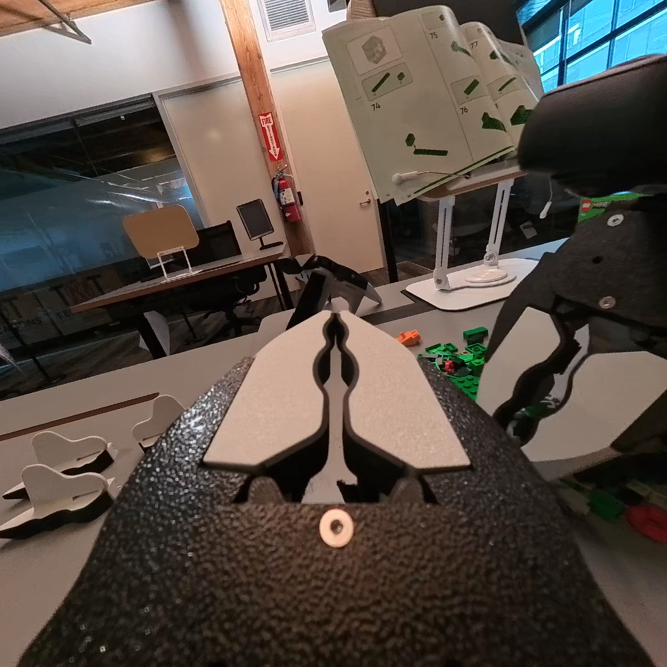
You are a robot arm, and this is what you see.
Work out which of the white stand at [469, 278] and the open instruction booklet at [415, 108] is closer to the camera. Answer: That's the open instruction booklet.
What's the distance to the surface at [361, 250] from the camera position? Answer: About 152.6 inches.
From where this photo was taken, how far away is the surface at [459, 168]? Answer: 12.7 inches or so.
